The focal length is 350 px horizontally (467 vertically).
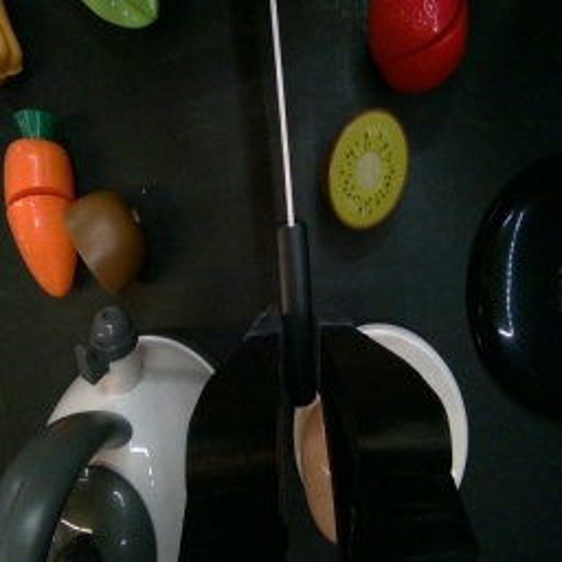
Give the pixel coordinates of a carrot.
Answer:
[40, 198]

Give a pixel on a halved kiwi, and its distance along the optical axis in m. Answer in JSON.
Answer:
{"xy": [367, 170], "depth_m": 0.154}

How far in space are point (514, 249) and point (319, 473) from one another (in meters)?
0.126

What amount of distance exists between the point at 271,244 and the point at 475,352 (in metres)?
0.118

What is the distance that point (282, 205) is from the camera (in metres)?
0.187

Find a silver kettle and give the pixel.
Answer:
(97, 451)

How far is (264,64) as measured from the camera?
184 millimetres

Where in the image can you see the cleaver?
(282, 132)

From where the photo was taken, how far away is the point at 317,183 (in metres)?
0.181

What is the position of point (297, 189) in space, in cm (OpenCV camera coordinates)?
(0.8, -3.5, 18.2)

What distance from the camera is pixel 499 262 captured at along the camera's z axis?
6.68 inches

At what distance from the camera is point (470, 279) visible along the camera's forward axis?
7.05 inches

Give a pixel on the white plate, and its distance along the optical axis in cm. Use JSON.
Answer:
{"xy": [446, 385], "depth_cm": 17.4}

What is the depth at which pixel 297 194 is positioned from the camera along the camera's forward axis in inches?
7.19

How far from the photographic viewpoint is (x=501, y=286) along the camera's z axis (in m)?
0.170

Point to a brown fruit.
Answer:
(104,238)

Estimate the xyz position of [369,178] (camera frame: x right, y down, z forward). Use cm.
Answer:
(3.9, -3.4, 15.5)

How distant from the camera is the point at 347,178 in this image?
0.509 feet

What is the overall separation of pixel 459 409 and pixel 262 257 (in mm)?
118
